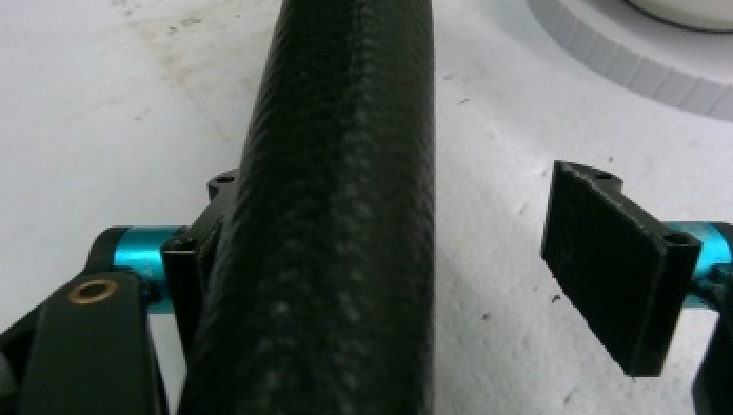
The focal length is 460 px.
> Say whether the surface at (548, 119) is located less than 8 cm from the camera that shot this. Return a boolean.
False
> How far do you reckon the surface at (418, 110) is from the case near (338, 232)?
3.2 cm.
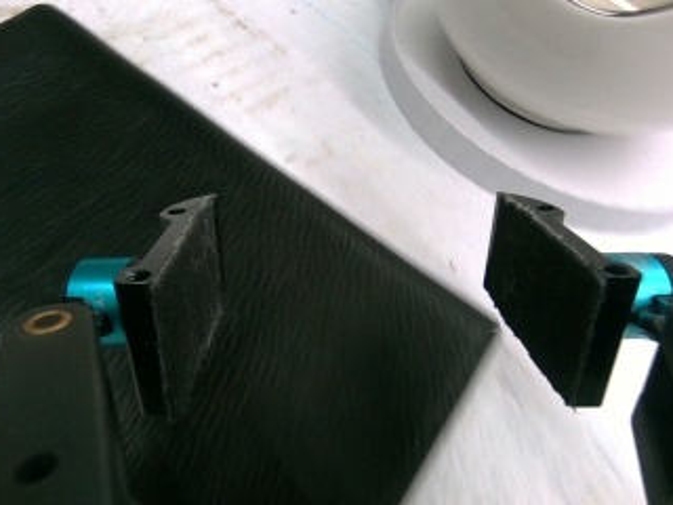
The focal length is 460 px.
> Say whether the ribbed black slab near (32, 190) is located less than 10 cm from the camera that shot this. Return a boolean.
False
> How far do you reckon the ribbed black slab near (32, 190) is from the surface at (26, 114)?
3.3 cm.
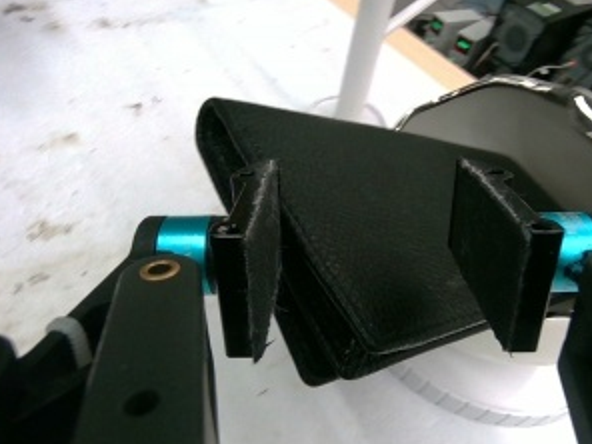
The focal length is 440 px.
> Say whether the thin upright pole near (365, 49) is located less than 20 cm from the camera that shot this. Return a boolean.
False
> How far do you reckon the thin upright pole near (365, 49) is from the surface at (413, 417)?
21.1 cm.
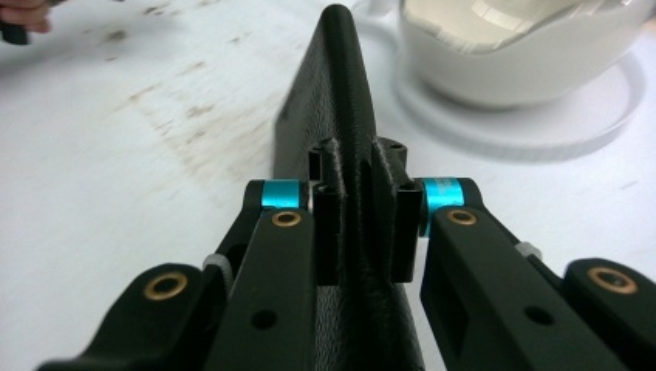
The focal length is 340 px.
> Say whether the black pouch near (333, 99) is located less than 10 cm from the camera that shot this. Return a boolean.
False
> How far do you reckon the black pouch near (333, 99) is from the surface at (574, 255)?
14.6 cm.
